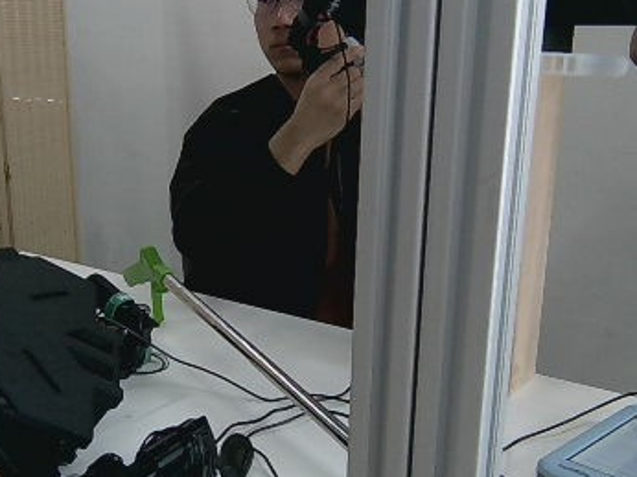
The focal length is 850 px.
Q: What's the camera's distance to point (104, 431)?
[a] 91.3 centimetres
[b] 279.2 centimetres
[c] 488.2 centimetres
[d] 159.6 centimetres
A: a
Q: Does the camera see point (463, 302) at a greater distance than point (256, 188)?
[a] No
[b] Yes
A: a
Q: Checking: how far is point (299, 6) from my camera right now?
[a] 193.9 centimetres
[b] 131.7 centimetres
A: b
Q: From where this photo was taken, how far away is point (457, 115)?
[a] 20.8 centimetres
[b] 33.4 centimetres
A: b
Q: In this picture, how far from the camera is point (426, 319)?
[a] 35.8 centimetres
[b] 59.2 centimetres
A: a
